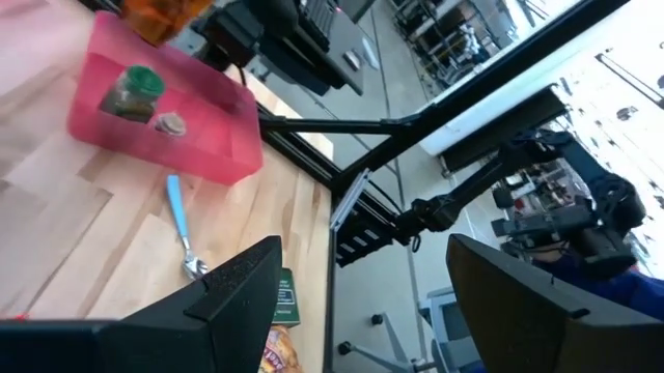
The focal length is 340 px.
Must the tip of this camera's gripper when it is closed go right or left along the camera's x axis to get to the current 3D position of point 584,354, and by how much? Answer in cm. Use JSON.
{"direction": "right", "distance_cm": 3.2}

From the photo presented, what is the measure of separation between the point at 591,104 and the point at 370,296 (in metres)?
3.91

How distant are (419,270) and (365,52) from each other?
1961 millimetres

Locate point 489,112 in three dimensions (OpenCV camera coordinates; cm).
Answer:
(189.7, -95.2, 411.1)

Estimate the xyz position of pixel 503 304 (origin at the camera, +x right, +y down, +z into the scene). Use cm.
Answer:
(3.9, 2.6, 7.7)

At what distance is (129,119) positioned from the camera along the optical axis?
0.40 meters

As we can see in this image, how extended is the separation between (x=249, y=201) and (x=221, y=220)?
0.246 ft

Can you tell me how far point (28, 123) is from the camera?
37.2 centimetres

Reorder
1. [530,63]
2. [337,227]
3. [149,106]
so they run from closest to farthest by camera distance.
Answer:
[149,106]
[530,63]
[337,227]

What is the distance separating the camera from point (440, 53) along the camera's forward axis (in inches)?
216.43

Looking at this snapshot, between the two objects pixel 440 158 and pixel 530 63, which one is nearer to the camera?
pixel 530 63

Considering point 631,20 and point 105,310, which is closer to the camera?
point 105,310

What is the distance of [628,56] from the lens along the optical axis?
12.611ft

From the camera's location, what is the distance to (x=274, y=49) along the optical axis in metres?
1.04

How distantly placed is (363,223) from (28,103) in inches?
25.64

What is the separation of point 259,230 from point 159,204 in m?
0.16

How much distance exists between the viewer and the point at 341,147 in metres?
2.75

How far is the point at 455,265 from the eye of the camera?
100 mm

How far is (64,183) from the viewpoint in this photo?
0.37 meters

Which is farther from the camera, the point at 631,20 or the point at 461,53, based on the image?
the point at 461,53

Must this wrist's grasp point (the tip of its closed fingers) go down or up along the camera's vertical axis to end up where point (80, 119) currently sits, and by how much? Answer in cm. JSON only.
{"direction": "up", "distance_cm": 10.0}

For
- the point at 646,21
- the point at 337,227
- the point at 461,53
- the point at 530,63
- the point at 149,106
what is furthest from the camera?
the point at 461,53

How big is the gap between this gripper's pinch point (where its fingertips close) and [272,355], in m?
0.36

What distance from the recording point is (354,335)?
1.83 meters

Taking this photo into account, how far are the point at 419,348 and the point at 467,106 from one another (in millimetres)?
2020

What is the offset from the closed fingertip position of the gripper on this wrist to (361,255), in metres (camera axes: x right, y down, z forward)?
(0.063, 0.162, 0.815)

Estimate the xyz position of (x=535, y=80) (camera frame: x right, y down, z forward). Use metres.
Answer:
(2.298, -1.253, 3.807)
